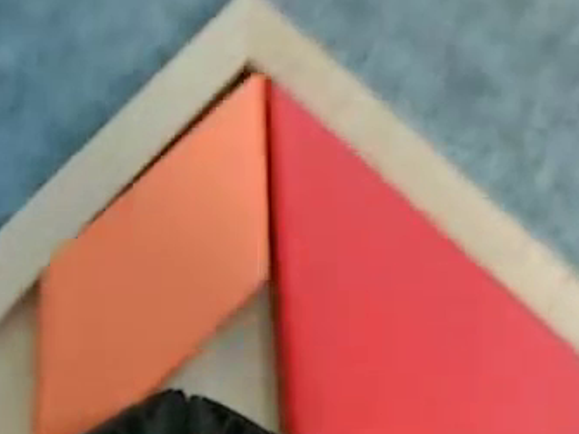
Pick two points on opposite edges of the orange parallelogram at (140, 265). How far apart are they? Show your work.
Physical size ≈ 2.5 cm
Opposite edges: (97, 220), (208, 336)
Size in the image = √((208 − 97)² + (336 − 220)²) = 161 px
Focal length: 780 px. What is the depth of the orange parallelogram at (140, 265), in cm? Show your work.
Depth = focal length × physical size / size in the image = 780 × 2.5 / 161 = 12.1 cm
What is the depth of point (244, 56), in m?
0.13
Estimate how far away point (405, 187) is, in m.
0.13
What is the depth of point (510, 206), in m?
0.14
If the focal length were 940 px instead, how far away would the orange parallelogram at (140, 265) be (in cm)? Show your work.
Depth = focal length × physical size / size in the image = 940 × 2.5 / 161 = 14.6 cm
